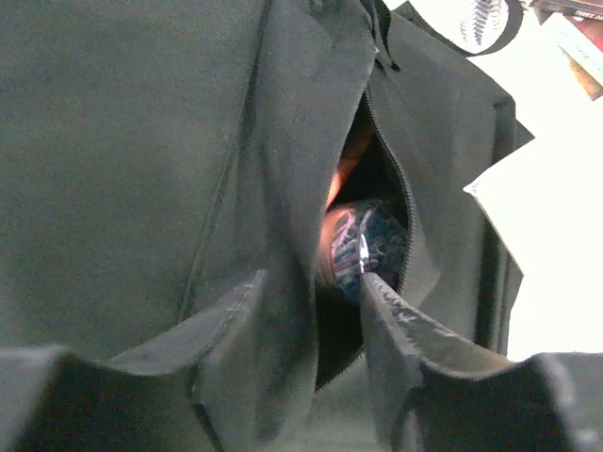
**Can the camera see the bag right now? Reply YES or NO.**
YES.

